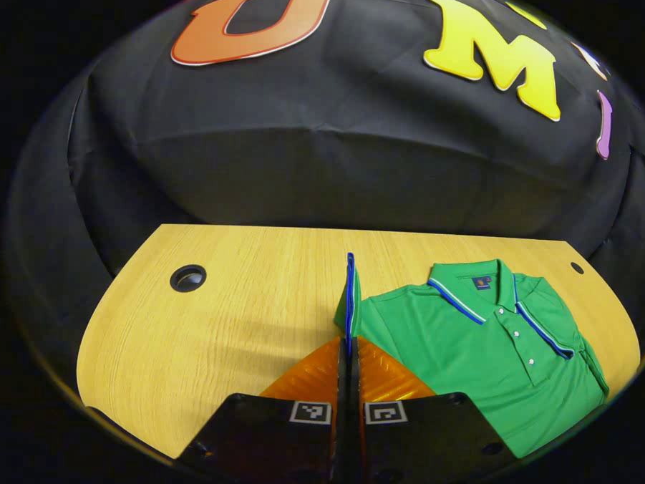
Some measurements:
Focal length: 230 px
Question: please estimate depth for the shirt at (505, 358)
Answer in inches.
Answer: 6.4 in

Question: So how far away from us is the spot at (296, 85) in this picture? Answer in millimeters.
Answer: 252 mm

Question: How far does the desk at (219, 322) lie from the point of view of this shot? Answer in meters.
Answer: 0.214 m

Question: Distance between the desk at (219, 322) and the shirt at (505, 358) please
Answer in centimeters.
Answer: 32.1 cm

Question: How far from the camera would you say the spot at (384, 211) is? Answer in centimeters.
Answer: 38.0 cm

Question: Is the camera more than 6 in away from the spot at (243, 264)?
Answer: yes

